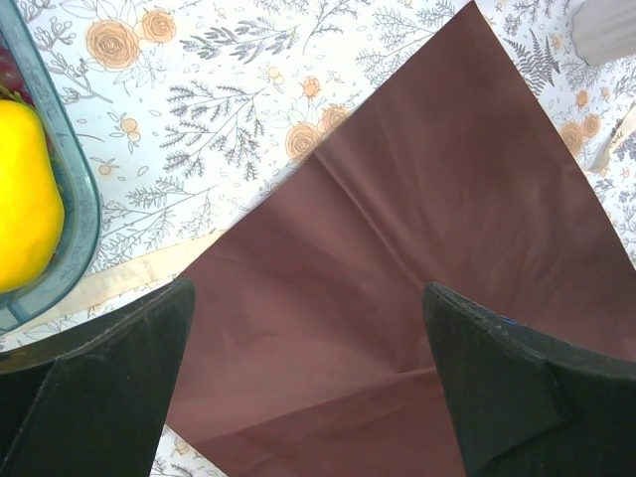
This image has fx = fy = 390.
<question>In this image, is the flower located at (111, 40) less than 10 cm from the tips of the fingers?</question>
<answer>No</answer>
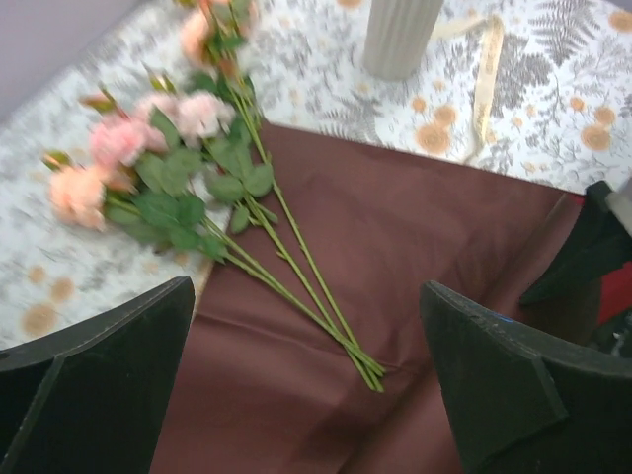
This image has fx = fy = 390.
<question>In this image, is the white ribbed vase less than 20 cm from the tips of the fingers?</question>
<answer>No</answer>
